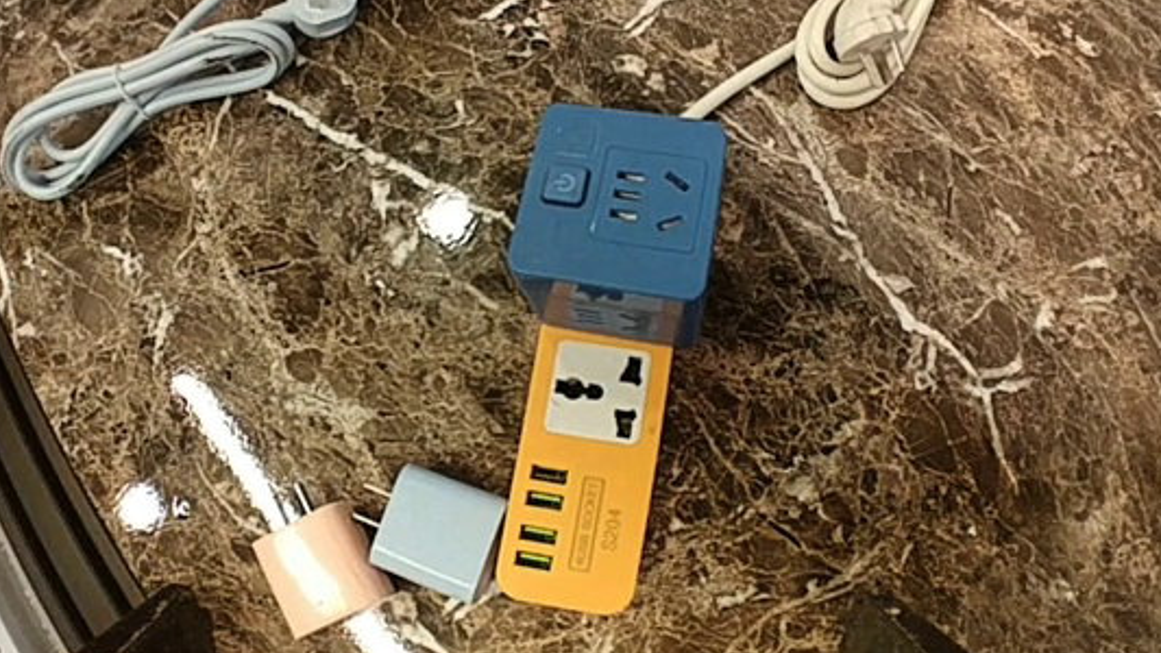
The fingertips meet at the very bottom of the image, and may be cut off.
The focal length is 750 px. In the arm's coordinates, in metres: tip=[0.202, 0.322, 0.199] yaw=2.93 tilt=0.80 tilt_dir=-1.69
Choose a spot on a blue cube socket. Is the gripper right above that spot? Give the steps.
Blue cube socket: pixel (621, 196)
Going straight down, the gripper lands at: (576, 571)
Error right in the image ~ 0.019 m
Error up in the image ~ 0.111 m
Image right, in the arm's axes = (cos(yaw), sin(yaw)) = (cos(2.93), sin(2.93)) = (-0.978, 0.210)
Image up, in the arm's axes = (-sin(yaw), cos(yaw)) = (-0.210, -0.978)
Move = error right * image right + error up * image up = 0.019 * (-0.978, 0.210) + 0.111 * (-0.210, -0.978) = (-0.042, -0.105) m
Target = tip + move = (0.202, 0.322) + (-0.042, -0.105) = (0.160, 0.217) m
Length of the move = sqrt((-0.042)**2 + (-0.105)**2) = 0.113 m
Lined up (within 0.02 m)? 0.113 >= 0.02, so no
